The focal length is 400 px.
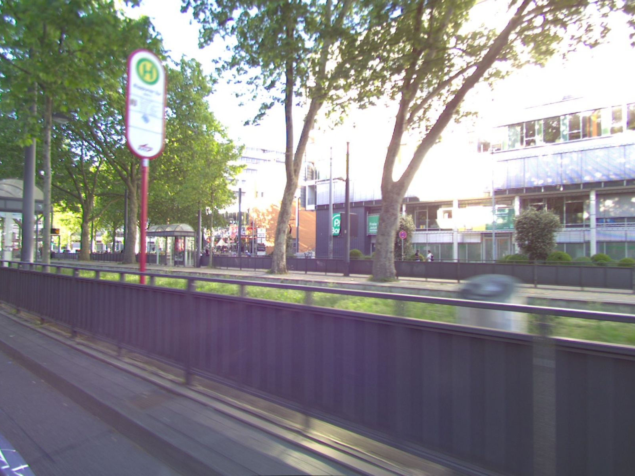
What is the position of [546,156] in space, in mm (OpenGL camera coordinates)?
(19474, 6755, -34516)

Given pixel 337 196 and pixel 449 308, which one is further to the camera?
pixel 337 196

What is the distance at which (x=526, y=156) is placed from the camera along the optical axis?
35.4 metres

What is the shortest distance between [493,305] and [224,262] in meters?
19.4

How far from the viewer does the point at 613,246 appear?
1302 inches

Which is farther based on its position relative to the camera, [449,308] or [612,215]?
[612,215]

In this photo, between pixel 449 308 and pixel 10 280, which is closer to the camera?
pixel 10 280

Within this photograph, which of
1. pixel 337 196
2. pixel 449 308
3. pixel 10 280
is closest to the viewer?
pixel 10 280

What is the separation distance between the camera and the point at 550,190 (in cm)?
3435

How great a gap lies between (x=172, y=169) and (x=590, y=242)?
35.5 meters

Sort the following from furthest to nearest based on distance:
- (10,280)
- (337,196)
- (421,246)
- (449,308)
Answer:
(337,196) → (421,246) → (449,308) → (10,280)

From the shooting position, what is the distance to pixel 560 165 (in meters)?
33.9

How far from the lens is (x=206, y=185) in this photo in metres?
25.5

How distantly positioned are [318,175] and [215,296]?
129ft

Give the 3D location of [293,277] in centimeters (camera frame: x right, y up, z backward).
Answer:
(-111, -173, -1797)

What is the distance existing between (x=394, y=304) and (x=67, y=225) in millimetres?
84733

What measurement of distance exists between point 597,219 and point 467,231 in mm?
10218

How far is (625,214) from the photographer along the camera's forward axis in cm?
3262

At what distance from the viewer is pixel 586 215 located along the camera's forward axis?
3415cm

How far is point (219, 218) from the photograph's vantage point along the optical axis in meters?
60.8

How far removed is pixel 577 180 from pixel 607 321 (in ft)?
96.3

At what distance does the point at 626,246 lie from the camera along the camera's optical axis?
1286 inches

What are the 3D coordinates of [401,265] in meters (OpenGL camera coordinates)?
(3.84, -1.25, -18.45)
